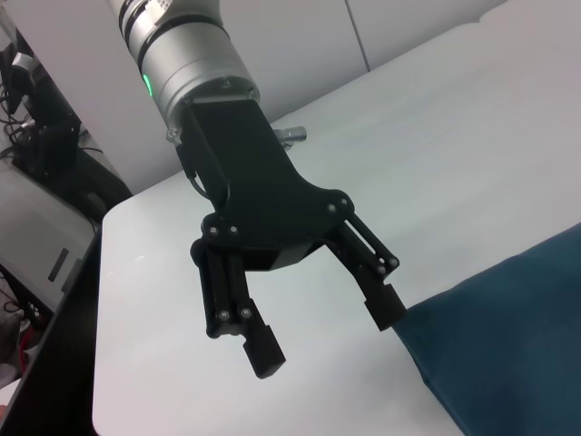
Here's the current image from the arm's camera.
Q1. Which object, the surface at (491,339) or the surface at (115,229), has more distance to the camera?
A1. the surface at (115,229)

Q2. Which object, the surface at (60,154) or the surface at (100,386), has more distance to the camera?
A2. the surface at (60,154)

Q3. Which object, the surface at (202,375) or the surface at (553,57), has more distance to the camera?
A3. the surface at (553,57)

